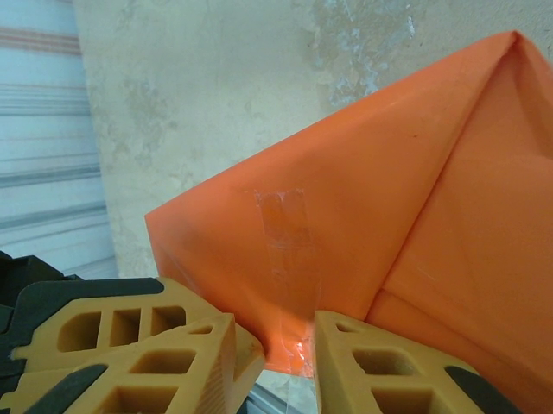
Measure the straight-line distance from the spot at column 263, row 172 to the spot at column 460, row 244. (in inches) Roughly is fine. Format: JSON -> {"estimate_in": 2}
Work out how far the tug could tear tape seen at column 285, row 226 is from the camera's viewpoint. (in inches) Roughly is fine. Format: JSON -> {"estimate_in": 4}
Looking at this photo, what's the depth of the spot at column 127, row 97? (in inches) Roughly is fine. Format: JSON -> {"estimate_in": 19}
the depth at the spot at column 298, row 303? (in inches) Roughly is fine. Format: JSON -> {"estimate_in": 4}
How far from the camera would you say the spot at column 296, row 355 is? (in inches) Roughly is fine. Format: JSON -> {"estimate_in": 4}
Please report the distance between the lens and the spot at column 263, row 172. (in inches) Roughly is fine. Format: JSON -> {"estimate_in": 4}
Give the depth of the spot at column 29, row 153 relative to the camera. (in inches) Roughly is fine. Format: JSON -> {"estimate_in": 23}
